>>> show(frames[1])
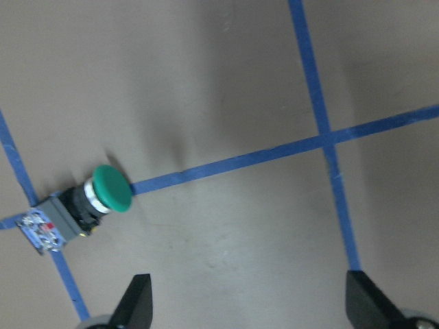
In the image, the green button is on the left.
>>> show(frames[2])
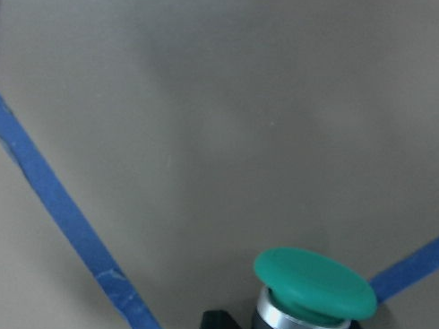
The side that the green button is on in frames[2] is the right.
